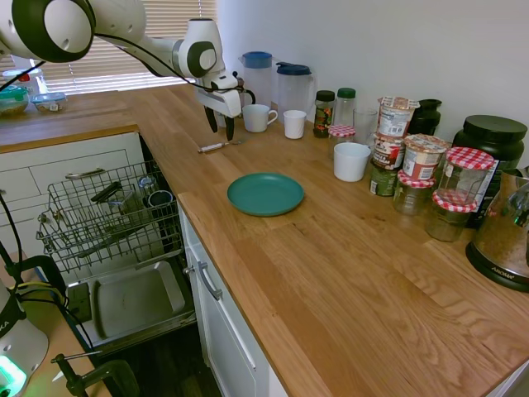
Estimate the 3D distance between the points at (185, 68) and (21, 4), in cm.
40.6
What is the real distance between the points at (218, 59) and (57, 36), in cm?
50.2
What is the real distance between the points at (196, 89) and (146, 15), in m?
0.402
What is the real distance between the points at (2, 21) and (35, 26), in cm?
5.9
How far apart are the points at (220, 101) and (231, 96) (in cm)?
5.1
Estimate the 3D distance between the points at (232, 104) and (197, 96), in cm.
18.2
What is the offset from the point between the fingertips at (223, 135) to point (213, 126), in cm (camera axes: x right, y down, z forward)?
-3.4, -2.9, 0.8
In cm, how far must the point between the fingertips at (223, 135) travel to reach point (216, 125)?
4.6
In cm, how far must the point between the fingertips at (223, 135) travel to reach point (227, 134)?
5.3
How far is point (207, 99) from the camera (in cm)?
99.6
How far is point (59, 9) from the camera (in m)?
0.437
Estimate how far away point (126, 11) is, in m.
0.582
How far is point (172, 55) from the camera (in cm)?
80.2
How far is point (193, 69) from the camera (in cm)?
80.4
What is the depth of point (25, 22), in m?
0.426
